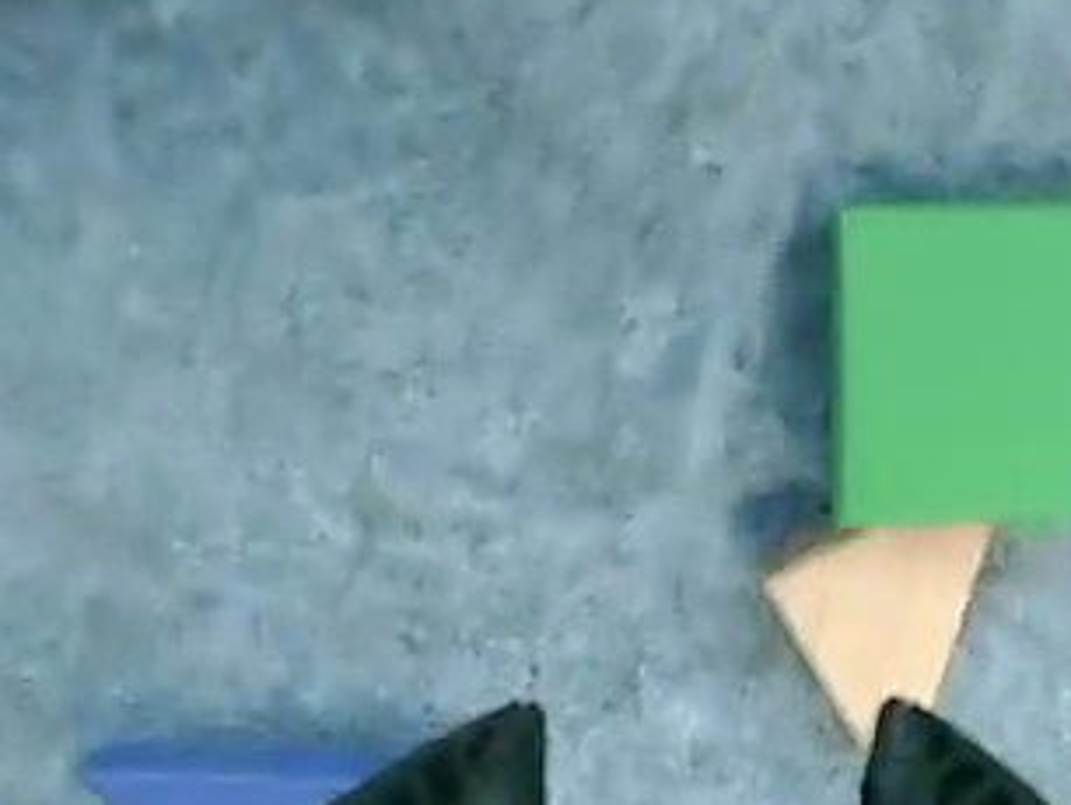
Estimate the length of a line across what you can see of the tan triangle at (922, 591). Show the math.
True size ≈ 2.5 cm
Opposite edges: (808, 662), (990, 550)
Size in the image = √((990 - 808)² + (662 - 550)²) = 214 px
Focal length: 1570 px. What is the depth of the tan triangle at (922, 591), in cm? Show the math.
Depth = focal length × true size / size in the image = 1570 × 2.5 / 214 = 18.3 cm
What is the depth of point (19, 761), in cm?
19.5
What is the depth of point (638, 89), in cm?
17.4
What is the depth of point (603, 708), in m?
0.196
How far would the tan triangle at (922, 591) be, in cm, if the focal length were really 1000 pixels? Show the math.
Depth = focal length × true size / size in the image = 1000 × 2.5 / 214 = 11.7 cm
